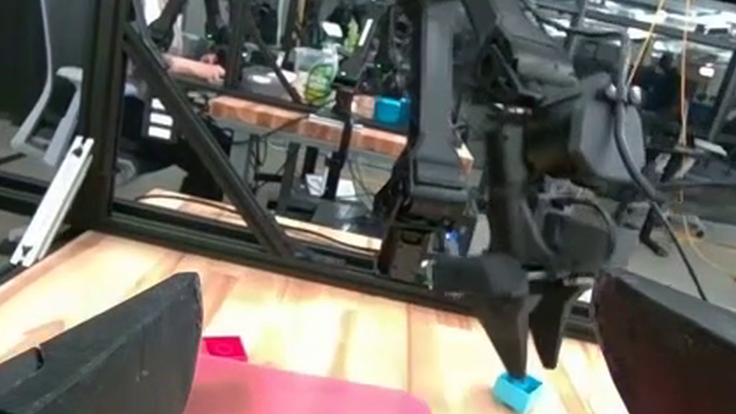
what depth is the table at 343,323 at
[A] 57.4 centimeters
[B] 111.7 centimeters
A
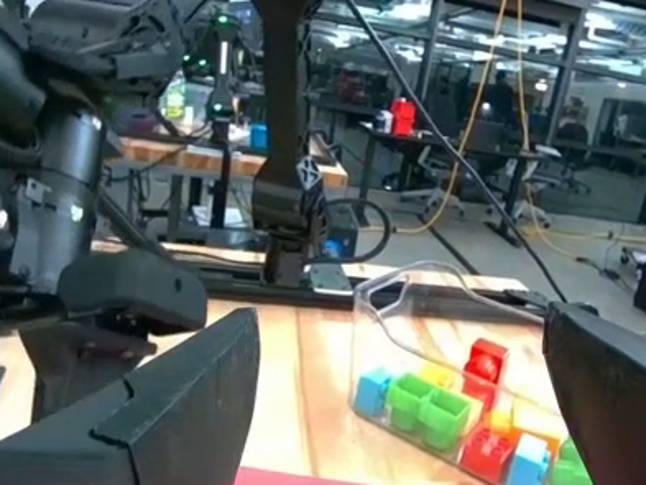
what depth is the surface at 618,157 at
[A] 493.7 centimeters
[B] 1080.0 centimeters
A
